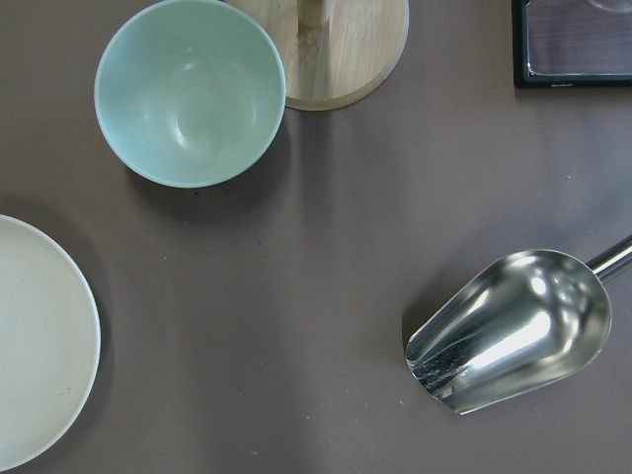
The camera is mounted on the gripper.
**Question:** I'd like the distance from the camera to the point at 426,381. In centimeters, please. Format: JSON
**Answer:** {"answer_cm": 35.5}

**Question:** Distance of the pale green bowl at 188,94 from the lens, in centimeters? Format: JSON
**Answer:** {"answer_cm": 36.4}

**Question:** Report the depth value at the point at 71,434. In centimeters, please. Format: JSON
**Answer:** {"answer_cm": 36.9}

